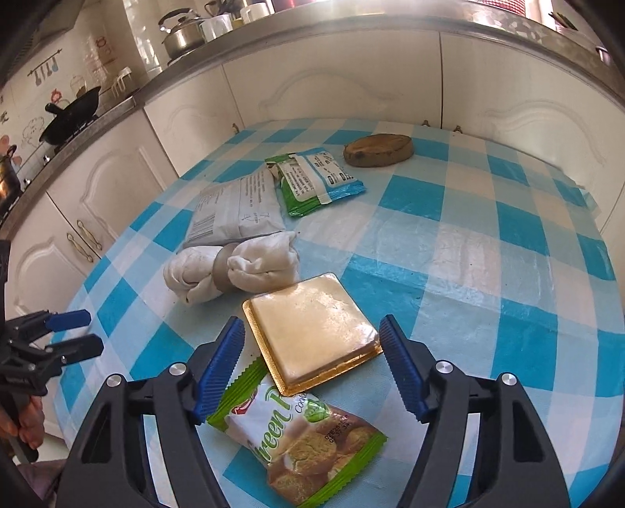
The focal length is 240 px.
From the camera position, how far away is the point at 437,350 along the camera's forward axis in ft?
0.381

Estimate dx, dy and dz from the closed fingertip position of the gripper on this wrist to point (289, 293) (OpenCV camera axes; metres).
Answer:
(-0.015, -0.017, 0.007)

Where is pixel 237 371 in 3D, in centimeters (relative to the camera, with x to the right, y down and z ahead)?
(-4.6, 6.8, 12.9)

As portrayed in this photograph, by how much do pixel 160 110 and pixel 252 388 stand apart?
771mm

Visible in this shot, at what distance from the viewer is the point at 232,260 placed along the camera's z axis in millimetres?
142

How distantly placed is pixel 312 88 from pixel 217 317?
385 mm

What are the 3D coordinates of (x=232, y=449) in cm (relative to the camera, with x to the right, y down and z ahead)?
(-4.5, 10.6, 9.7)

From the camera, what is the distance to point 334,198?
0.208m

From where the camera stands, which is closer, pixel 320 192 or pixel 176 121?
pixel 320 192

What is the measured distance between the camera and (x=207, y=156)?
36.7 centimetres

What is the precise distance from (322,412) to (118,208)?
0.826 metres

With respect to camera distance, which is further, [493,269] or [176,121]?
[176,121]

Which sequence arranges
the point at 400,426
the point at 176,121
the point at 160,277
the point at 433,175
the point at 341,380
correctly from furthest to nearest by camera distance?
1. the point at 176,121
2. the point at 433,175
3. the point at 160,277
4. the point at 341,380
5. the point at 400,426

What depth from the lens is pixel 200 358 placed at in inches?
3.11

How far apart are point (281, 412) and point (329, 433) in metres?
0.024

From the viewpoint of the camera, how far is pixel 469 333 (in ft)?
0.383

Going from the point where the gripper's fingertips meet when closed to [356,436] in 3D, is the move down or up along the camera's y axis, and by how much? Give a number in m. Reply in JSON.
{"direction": "down", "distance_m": 0.045}

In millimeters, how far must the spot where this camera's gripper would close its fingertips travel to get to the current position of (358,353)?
28

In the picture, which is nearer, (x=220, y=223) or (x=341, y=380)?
(x=341, y=380)

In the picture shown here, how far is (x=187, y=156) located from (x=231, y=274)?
2.264ft

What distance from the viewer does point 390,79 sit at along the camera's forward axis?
273 mm

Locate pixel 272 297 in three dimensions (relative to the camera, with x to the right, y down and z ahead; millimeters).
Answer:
(-23, 21, 132)

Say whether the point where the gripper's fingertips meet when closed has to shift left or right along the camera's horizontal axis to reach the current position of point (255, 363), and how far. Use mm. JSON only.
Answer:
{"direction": "left", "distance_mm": 32}

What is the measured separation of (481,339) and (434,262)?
63 millimetres

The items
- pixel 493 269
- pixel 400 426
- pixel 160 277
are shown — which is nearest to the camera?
pixel 400 426

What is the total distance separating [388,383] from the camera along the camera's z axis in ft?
0.364

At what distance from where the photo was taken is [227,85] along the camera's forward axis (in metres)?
0.383
